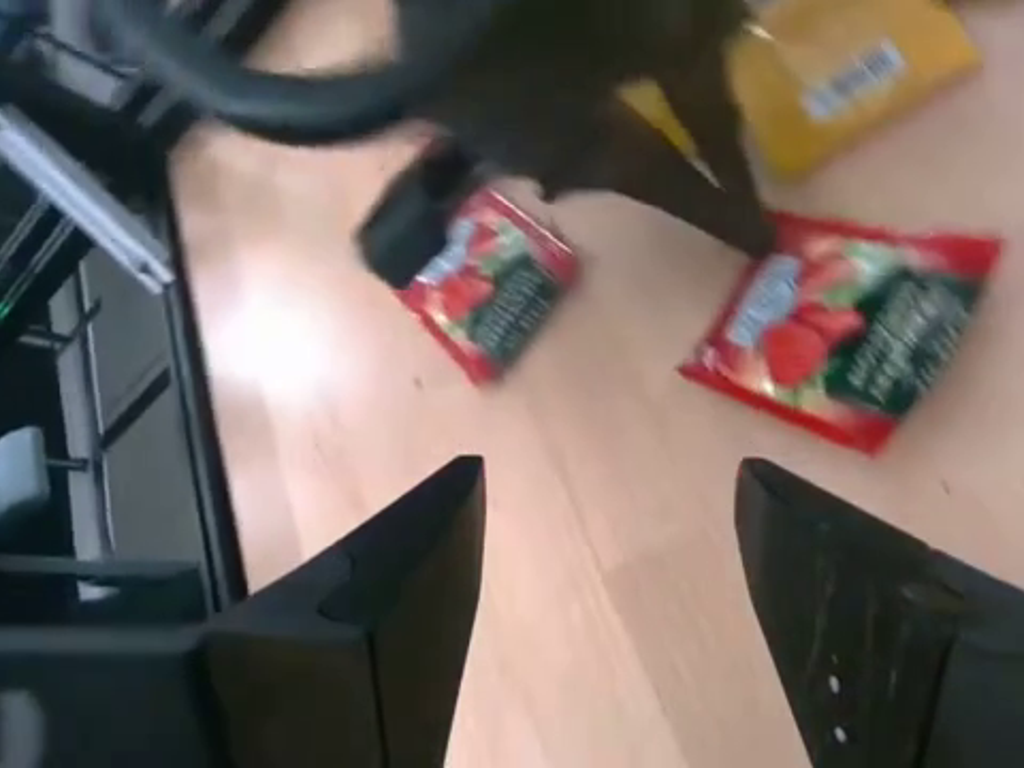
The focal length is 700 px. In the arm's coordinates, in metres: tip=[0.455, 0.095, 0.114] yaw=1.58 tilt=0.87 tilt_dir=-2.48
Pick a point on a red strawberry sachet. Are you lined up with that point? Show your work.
Red strawberry sachet: pixel (826, 348)
Spot straight below the gripper: (824, 545)
Gap right in the image ≈ 0.008 m
Gap up in the image ≈ 0.059 m
Image right, in the arm's axes = (cos(yaw), sin(yaw)) = (cos(1.58), sin(1.58)) = (-0.009, 1.000)
Image up, in the arm's axes = (-sin(yaw), cos(yaw)) = (-1.000, -0.009)
Move = gap right · image right + gap up · image up = 0.008 · (-0.009, 1.000) + 0.059 · (-1.000, -0.009) = (-0.059, 0.007) m
Goal = tip + move = (0.455, 0.095) + (-0.059, 0.007) = (0.396, 0.102) m
Length of the move = √((-0.059)² + 0.007²) = 0.059 m
Lined up (within 0.02 m)? 0.059 ≥ 0.02, so no
